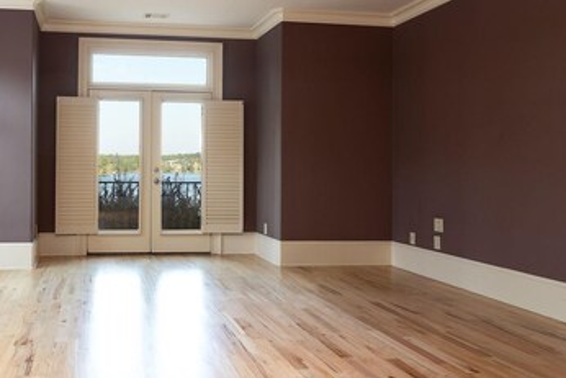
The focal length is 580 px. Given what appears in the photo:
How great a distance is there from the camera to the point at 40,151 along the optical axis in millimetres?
6306

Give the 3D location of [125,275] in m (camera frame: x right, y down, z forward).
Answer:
(-1.52, 0.83, 5.42)

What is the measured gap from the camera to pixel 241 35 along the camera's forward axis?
6.99 meters

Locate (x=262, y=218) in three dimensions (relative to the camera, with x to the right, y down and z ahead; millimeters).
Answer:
(-263, 345, 6903)

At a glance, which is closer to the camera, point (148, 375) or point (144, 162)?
point (148, 375)

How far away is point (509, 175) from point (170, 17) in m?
3.72

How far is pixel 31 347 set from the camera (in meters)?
3.16

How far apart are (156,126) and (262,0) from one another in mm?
2027

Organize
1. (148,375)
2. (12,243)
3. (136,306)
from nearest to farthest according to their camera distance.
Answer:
(148,375) → (136,306) → (12,243)

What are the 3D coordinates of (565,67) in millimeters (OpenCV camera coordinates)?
(1976, -870, 4436)

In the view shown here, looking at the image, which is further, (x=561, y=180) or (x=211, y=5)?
(x=211, y=5)

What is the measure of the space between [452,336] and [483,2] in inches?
116

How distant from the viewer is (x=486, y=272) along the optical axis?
204 inches

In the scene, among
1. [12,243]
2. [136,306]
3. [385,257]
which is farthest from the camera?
[385,257]

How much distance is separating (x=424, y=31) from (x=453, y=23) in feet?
1.57

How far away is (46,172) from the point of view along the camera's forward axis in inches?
250

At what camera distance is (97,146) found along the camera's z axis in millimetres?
6479

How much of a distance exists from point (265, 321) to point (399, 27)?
3.91 m

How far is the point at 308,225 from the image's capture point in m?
6.37

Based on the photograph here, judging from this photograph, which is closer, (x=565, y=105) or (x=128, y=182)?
(x=565, y=105)

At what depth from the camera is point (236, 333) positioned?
12.1 feet

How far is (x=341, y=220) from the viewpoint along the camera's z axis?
6.47 metres

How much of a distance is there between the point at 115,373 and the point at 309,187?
150 inches
